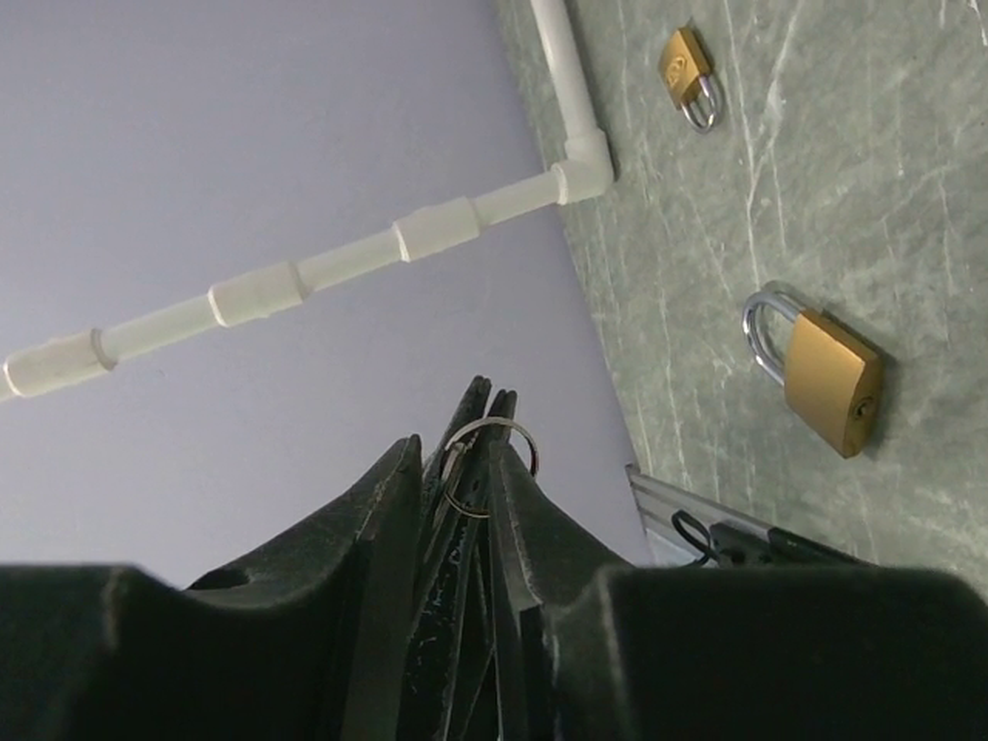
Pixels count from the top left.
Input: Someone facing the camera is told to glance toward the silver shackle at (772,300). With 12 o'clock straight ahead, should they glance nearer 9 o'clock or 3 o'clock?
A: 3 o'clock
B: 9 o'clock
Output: B
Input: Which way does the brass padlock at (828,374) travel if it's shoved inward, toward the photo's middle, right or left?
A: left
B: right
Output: A
